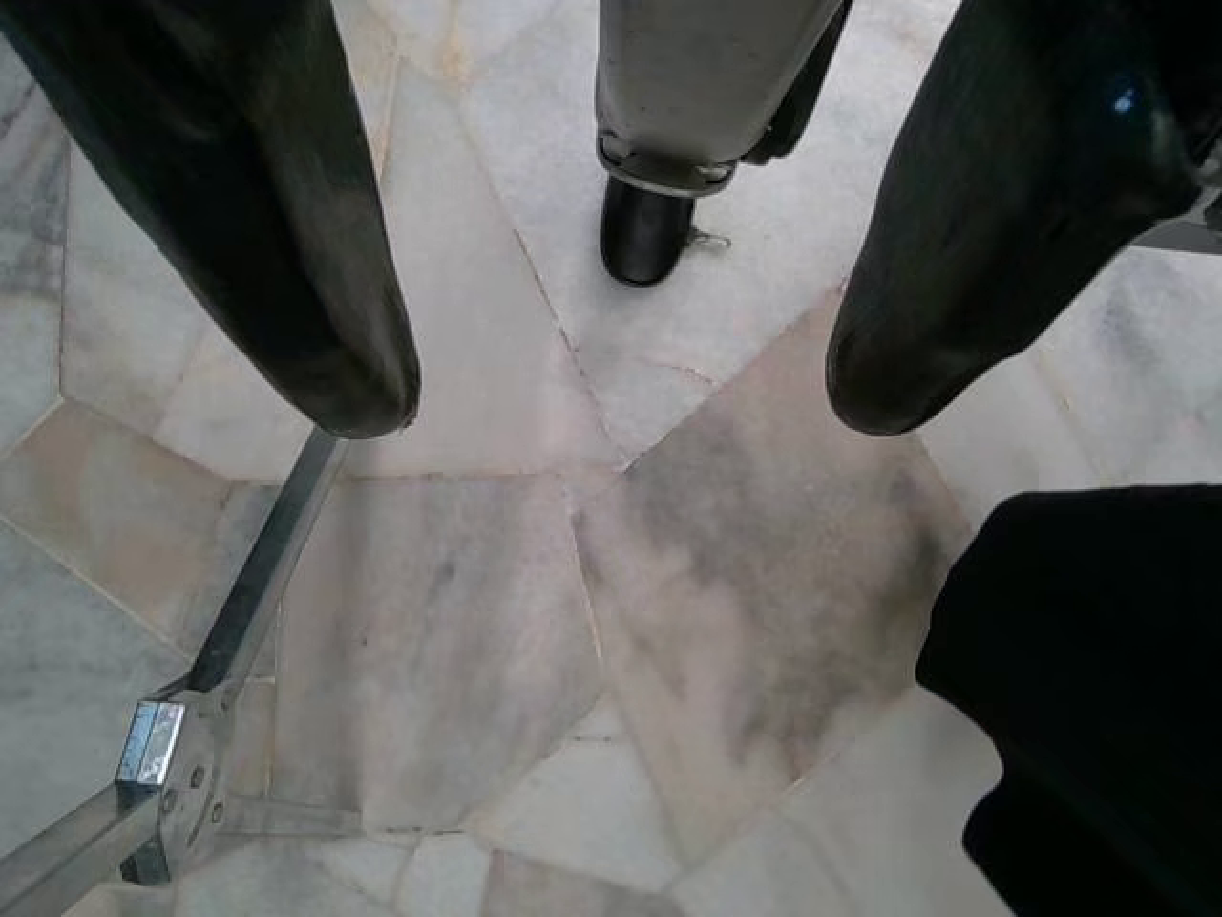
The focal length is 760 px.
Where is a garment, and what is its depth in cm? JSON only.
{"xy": [138, 71], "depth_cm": 7.0}
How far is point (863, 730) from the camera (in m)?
0.65
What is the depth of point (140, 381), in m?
0.62
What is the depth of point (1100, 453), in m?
0.64
